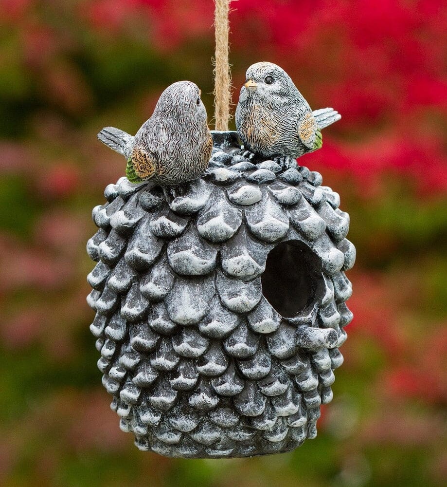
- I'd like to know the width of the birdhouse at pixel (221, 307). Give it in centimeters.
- Somewhere near 14 centimeters.
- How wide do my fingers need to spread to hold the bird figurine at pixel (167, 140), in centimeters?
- 4 centimeters wide.
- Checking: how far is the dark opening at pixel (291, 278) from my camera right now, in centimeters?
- It's 65 centimeters away.
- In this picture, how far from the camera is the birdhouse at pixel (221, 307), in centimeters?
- Somewhere near 58 centimeters.
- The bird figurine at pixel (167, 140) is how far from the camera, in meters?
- Approximately 0.58 meters.
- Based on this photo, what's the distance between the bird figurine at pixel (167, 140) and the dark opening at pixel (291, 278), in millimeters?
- It comes to 124 millimeters.
